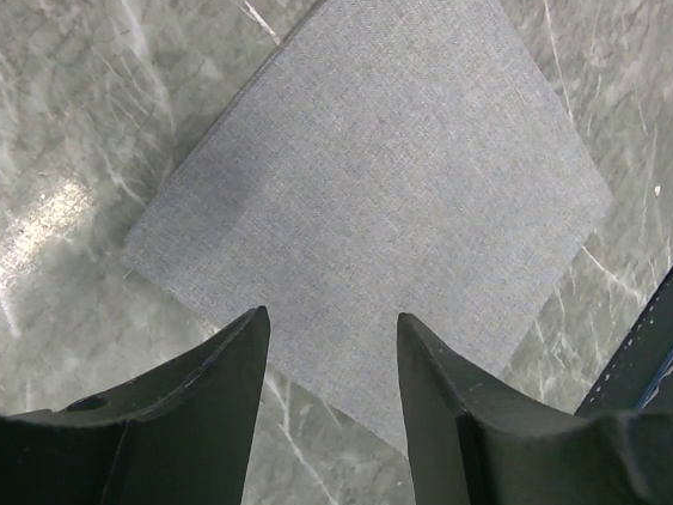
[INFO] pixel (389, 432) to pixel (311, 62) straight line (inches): 9.3
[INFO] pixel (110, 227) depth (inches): 9.0
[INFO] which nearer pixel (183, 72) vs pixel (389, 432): pixel (183, 72)
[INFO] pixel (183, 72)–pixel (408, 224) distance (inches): 5.9
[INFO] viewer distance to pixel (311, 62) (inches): 10.1
